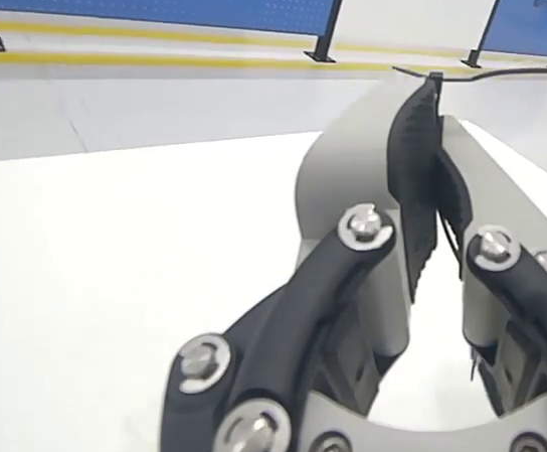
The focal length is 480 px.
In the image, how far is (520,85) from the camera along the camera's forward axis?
3097 millimetres

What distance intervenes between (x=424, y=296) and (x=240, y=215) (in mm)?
179

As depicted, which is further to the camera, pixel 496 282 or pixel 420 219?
pixel 420 219

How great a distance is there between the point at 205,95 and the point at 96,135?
1.747ft

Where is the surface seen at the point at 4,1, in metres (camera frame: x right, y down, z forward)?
(-0.951, -0.791, 1.879)

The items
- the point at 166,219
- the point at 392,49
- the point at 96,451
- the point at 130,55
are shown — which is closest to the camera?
the point at 96,451

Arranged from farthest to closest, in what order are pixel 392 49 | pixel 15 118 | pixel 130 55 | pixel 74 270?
pixel 392 49
pixel 130 55
pixel 15 118
pixel 74 270

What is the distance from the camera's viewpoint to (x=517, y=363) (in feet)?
0.265

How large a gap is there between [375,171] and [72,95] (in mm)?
1928

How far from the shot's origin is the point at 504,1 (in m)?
2.925

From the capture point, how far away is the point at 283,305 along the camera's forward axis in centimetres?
8.5

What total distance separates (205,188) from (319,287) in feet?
1.360

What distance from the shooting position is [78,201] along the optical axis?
452 millimetres

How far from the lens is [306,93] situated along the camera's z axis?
2.281 meters

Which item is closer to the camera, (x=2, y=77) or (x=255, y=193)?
(x=255, y=193)

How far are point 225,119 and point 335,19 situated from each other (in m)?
0.993

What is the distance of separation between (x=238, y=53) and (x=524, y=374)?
2.491m

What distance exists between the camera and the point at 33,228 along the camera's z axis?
42.1 centimetres

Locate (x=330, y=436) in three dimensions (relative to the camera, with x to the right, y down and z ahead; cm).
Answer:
(0.8, 2.8, 7.1)

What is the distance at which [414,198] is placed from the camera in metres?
0.110

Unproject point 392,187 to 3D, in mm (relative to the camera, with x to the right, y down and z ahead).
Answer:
(24, -7, 101)

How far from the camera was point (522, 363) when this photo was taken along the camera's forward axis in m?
0.079

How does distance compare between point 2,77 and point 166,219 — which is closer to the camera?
point 166,219
